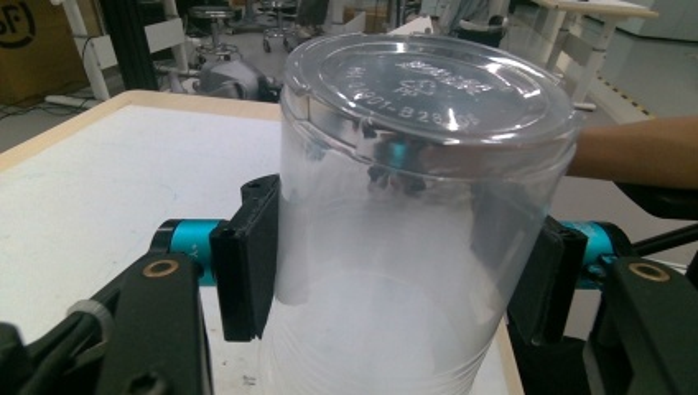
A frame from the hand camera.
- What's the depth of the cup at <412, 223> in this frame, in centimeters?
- 6.7 centimeters
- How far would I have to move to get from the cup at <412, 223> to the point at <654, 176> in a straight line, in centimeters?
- 39.6 centimeters
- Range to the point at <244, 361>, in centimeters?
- 23.0 centimeters
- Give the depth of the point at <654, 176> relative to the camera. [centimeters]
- 34.2 centimeters
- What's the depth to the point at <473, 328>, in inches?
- 3.3 inches
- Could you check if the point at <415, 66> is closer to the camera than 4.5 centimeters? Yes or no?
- no
